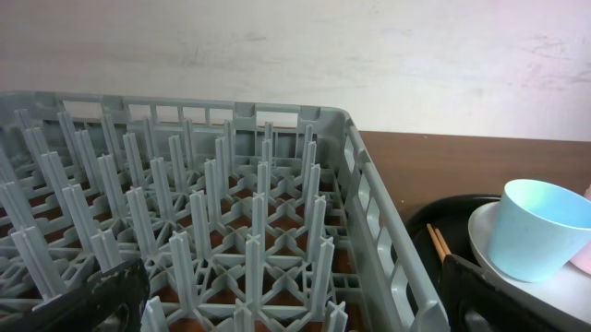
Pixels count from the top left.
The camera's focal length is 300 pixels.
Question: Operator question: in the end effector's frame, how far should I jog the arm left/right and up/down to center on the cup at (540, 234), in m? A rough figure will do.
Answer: 0.22 m right, then 0.10 m down

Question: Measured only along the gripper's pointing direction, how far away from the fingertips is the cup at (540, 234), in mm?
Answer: 141 mm

